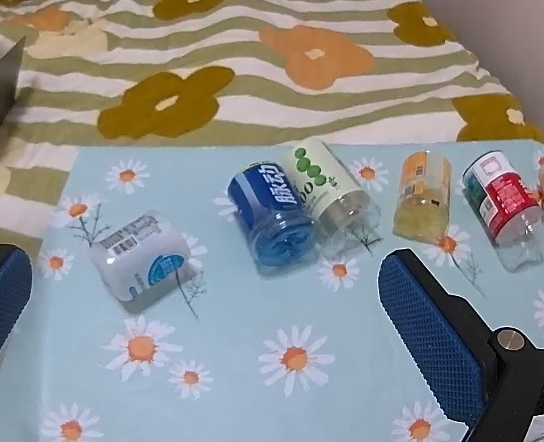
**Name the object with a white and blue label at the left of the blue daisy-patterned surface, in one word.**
Bottle

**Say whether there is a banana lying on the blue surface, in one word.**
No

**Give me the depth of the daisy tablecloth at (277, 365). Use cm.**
34.7 centimeters

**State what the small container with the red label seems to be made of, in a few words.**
Clear plastic

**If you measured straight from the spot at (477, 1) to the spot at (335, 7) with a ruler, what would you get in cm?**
48.4 centimeters

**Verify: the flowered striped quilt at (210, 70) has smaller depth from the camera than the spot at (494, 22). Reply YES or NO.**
YES

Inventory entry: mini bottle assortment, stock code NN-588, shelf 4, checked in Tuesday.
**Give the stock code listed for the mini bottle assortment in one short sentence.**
The stock code is NN-588.

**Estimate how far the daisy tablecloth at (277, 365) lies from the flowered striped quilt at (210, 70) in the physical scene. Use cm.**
72.0 centimeters

